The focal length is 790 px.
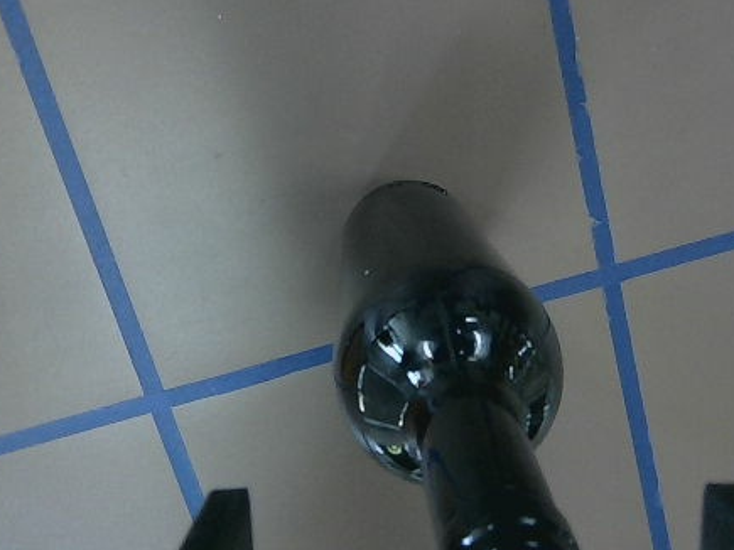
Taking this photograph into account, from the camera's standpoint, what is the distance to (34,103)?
0.364m

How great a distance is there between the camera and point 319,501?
0.437 m

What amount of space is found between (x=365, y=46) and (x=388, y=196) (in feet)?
0.231

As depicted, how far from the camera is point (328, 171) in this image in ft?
1.240

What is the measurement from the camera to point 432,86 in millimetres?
366

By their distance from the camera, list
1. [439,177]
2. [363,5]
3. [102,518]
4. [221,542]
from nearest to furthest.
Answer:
[221,542] < [363,5] < [439,177] < [102,518]

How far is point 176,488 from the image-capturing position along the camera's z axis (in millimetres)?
430

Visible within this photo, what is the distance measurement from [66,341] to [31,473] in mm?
76

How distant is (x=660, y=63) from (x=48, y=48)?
28.3cm

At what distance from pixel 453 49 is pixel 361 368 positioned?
187 millimetres

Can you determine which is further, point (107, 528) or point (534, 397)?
point (107, 528)

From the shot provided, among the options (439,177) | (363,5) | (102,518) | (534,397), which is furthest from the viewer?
(102,518)

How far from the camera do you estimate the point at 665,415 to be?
0.428m

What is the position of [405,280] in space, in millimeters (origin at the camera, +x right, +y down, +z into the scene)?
(12, 2, 243)

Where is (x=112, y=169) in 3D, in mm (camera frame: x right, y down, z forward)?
(-119, -50, 375)

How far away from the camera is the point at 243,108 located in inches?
14.45

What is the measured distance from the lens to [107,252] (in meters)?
0.387

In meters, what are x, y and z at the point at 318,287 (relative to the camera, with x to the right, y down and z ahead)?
(-0.024, 0.006, 0.397)

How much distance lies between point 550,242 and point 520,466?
0.231 meters

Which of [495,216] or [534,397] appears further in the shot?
[495,216]

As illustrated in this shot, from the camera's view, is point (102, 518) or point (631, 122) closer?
point (631, 122)

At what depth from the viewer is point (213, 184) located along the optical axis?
0.378m

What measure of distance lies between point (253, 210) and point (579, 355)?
7.27 inches
